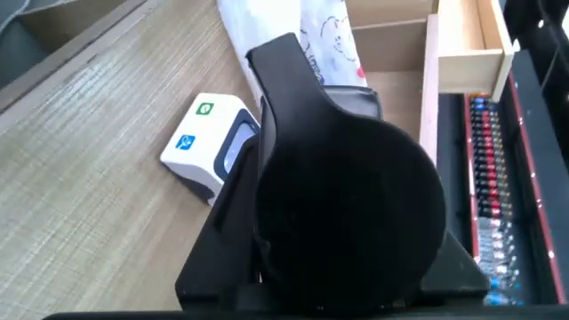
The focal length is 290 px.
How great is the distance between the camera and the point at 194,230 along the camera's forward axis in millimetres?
318

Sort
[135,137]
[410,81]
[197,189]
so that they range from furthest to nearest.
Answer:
[410,81], [197,189], [135,137]

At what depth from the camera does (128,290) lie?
24.7 centimetres

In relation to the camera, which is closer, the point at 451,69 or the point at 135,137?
the point at 135,137

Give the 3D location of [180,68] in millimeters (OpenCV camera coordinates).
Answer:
(-99, -86, 277)

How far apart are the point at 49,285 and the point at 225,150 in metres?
0.16

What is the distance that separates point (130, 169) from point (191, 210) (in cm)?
9.0

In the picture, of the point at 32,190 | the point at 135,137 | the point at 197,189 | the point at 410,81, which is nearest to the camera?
the point at 32,190

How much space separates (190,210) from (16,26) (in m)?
0.73

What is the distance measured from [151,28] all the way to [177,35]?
2.9 cm

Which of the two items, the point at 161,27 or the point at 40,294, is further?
the point at 161,27

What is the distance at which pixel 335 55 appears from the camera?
0.47 m

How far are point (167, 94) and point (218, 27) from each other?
10.9cm

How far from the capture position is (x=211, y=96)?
300 millimetres

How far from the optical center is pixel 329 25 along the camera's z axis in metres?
0.43

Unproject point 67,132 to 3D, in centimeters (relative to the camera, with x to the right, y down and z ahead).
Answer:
(-14.4, -1.8, 19.2)

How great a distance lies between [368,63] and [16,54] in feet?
2.85

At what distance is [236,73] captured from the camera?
0.36 metres

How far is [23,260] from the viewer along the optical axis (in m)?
0.18

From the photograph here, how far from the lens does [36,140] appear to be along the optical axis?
0.18m

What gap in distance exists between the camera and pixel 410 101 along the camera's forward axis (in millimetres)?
721

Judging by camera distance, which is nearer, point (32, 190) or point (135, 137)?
point (32, 190)

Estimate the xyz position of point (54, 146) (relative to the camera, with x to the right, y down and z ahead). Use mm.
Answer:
(-148, -9, 186)
